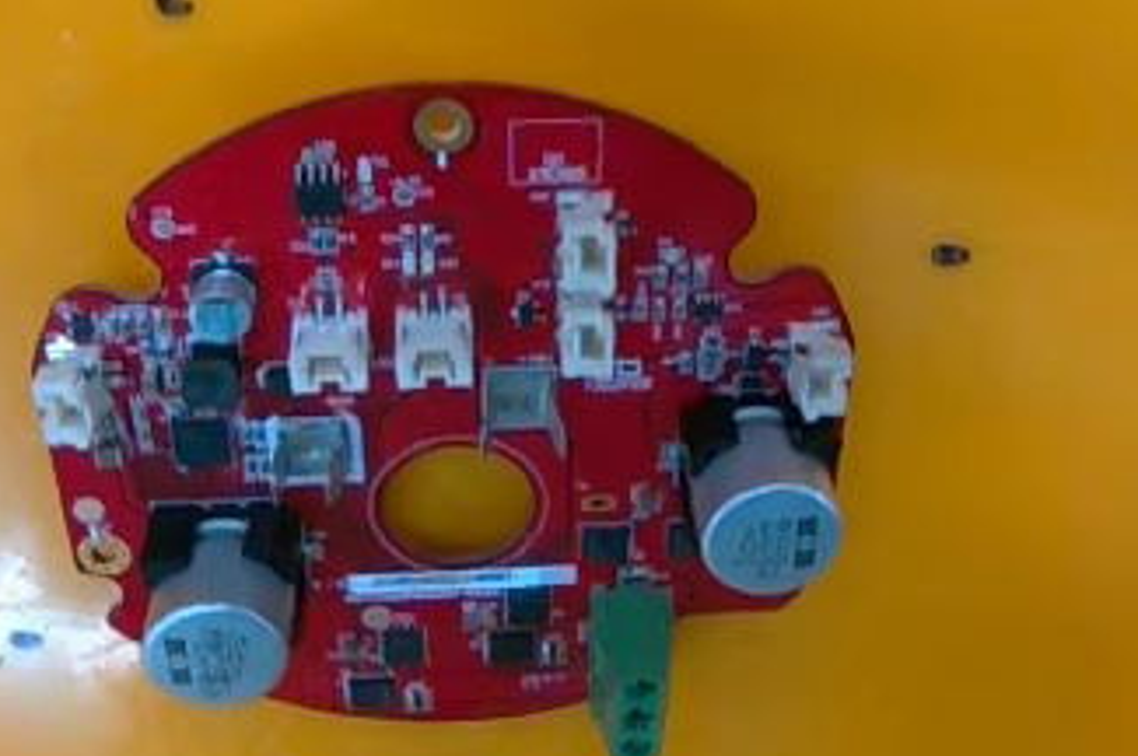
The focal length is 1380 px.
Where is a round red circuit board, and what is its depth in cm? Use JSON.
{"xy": [467, 400], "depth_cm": 15.4}
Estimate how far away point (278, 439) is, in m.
0.153
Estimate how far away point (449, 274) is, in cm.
14.6
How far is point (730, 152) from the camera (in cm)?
15.9
